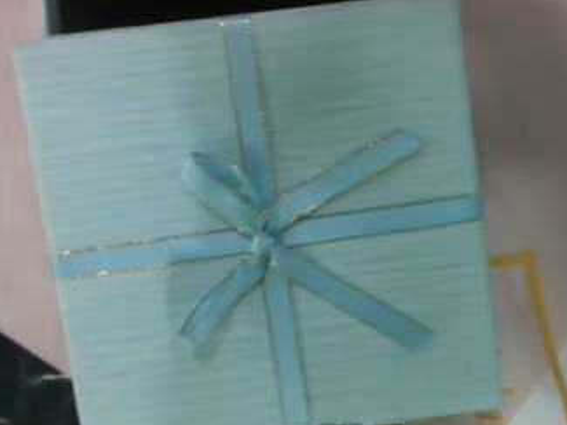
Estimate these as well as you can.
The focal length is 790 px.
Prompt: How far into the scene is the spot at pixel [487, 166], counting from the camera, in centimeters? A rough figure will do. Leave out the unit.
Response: 36

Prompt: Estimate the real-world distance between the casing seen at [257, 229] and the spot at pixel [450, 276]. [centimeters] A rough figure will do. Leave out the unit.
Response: 7

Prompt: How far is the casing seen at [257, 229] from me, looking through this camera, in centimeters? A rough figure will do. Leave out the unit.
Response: 27

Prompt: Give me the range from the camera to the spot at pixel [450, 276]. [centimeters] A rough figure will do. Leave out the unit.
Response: 27

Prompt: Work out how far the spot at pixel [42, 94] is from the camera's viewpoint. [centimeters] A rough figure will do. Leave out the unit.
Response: 27

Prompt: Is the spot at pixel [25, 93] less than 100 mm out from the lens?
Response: no

